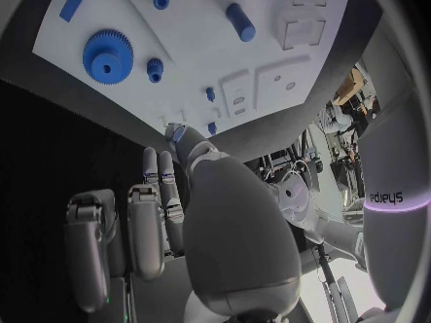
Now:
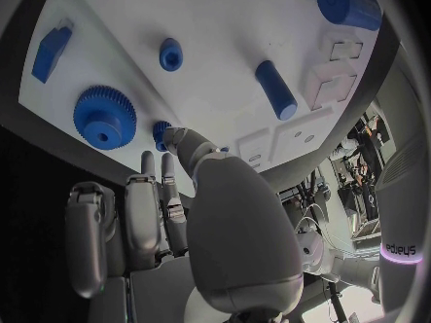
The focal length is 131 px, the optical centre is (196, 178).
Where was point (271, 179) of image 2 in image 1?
[259, 134]
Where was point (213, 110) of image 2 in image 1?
[195, 45]
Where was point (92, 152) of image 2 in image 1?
[93, 94]
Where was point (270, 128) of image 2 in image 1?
[250, 70]
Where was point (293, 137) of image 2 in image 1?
[273, 81]
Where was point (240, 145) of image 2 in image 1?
[223, 84]
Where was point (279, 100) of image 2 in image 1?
[241, 26]
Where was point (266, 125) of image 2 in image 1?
[245, 66]
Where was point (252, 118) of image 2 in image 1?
[231, 57]
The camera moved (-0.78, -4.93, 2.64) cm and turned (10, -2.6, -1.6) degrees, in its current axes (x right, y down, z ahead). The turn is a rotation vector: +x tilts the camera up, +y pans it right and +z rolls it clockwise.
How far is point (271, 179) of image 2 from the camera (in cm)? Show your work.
In image 1: (259, 134)
Lens distortion: too large to triangulate
Depth ≈ 41.0 cm
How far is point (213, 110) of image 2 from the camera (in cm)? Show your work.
In image 1: (195, 45)
Lens distortion: too large to triangulate
Depth ≈ 11.6 cm
